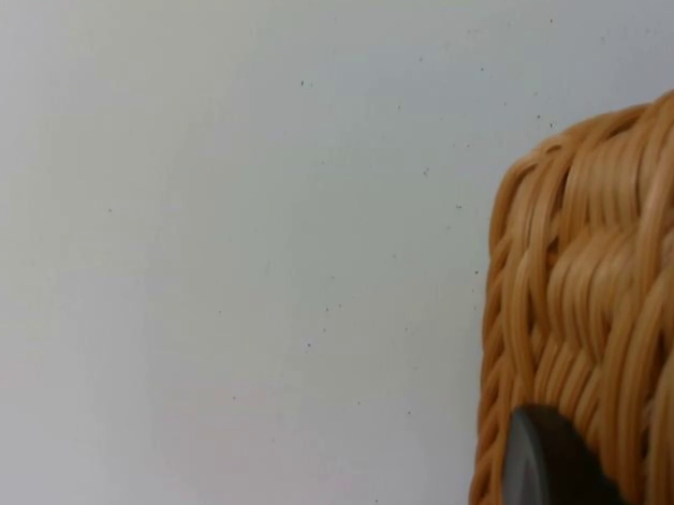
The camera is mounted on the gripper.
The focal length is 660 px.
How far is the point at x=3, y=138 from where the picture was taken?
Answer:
17.9 cm.
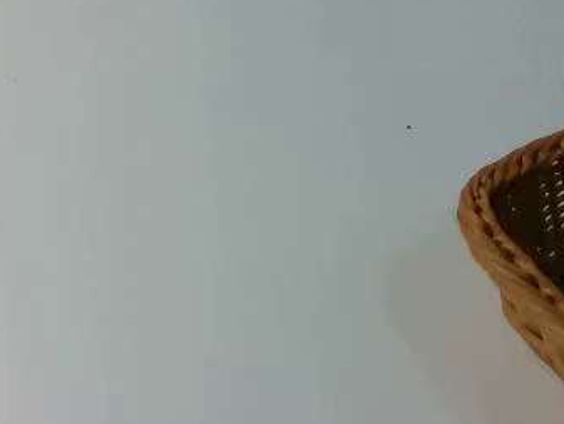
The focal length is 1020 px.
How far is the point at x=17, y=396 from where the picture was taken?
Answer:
45.8 cm.
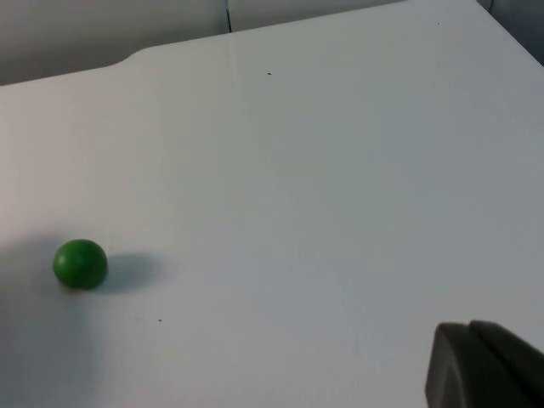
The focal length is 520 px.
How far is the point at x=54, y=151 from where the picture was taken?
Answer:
60.1 cm.
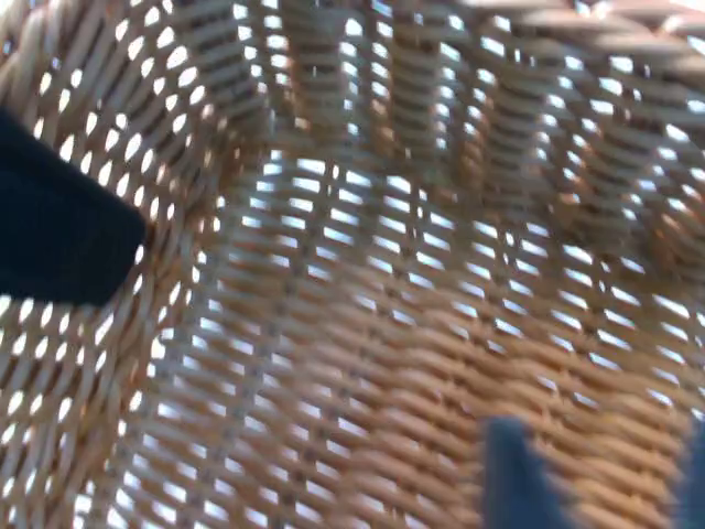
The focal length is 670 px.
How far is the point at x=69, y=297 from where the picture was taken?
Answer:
14.0 cm.
